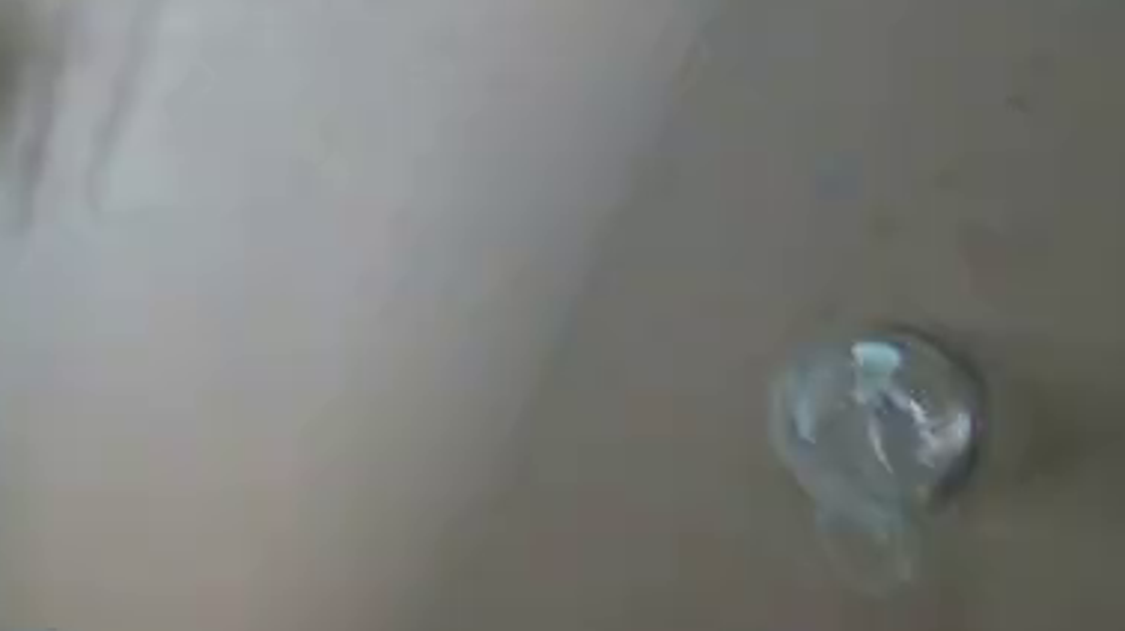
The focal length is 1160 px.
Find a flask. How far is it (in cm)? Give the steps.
Position in the image: (873, 418)
Endpoints: (819, 521), (924, 338)
Apparent span = sqrt((924 - 819)^2 + (521 - 338)^2) = 211 px
Actual span ≈ 9.9 cm
Depth = focal length * actual span / apparent span = 1160 * 9.9 / 211 = 54.4 cm
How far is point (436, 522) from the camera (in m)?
0.603
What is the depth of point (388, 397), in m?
0.600
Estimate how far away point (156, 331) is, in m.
0.640
